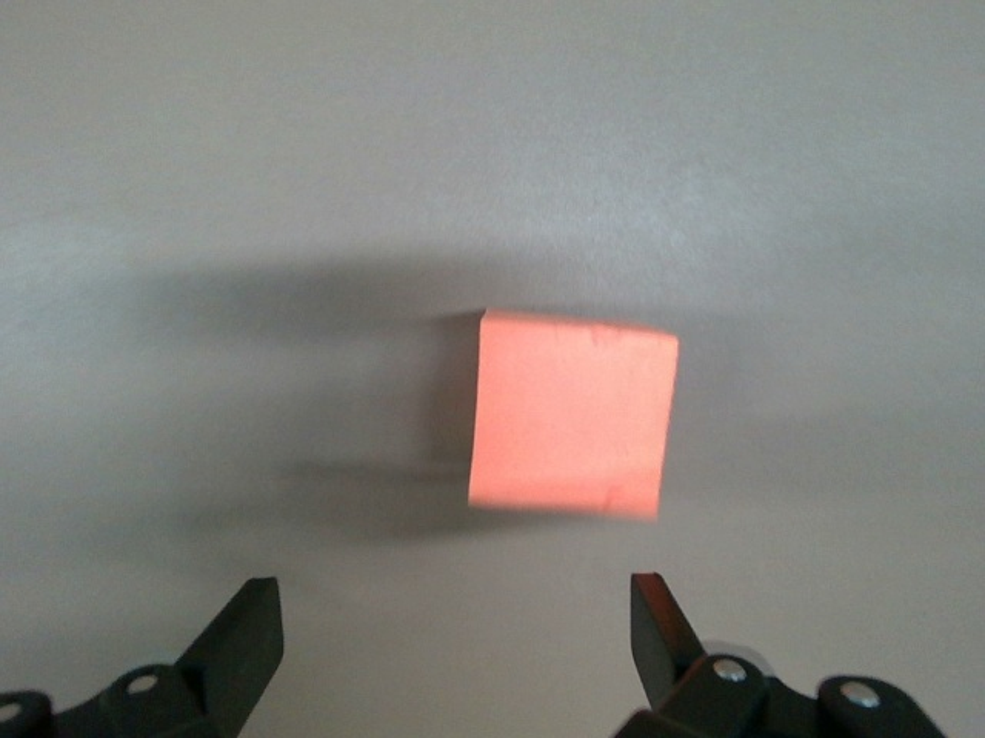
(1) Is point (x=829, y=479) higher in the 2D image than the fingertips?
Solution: Yes.
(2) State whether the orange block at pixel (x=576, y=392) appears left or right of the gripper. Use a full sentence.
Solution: From the hand's current position, the orange block at pixel (x=576, y=392) is to the right.
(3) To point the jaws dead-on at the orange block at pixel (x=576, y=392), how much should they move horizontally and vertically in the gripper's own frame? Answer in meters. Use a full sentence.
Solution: To center the orange block at pixel (x=576, y=392) on the tool axis, the gripper moves 0.038 m to the right and 0.048 m up.
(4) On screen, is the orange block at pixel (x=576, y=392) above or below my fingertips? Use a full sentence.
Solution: The orange block at pixel (x=576, y=392) appears above the fingertips in the image.
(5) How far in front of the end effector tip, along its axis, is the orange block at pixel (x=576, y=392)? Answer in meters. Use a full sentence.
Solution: Ignoring sideways offset, the orange block at pixel (x=576, y=392) is ahead of the fingertips along the gripper's pointing direction by 0.041 m.
